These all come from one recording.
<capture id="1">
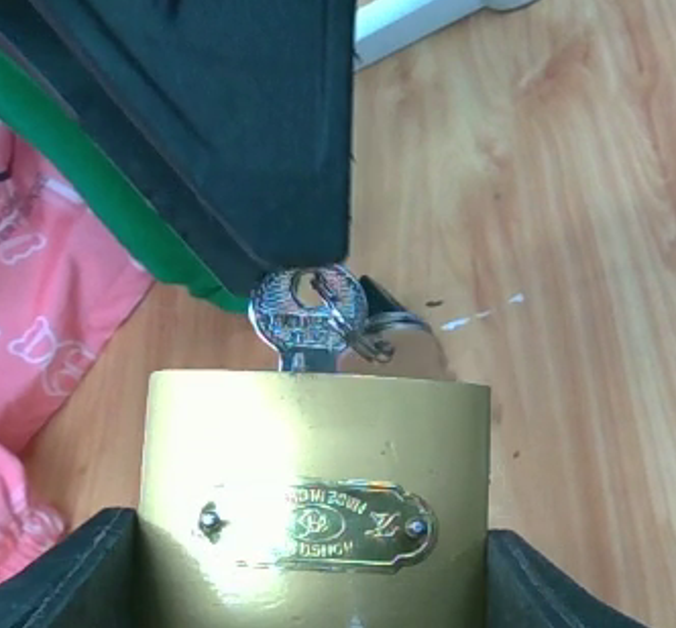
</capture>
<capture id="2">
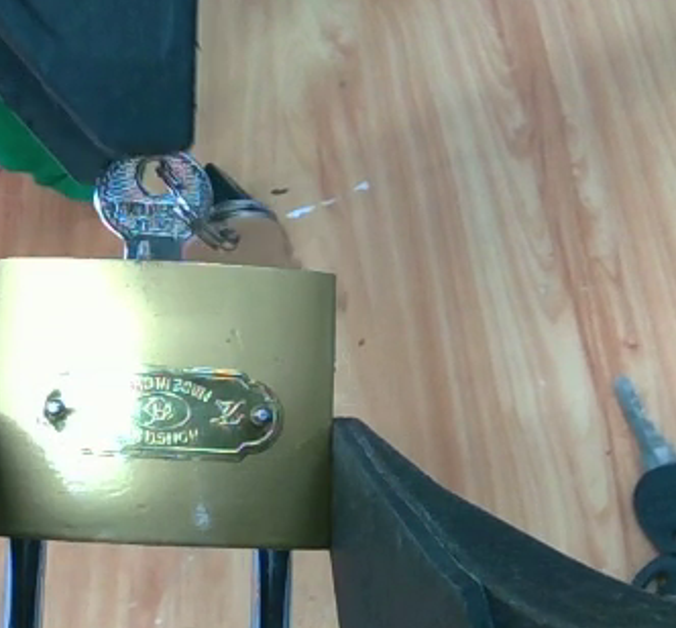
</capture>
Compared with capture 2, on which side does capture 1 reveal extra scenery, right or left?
Left
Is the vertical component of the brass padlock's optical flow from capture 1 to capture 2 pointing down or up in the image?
Up
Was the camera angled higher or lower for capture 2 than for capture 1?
Lower
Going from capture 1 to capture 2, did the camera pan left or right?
Right
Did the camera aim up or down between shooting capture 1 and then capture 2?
Down
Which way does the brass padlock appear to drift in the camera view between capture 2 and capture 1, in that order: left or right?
Right
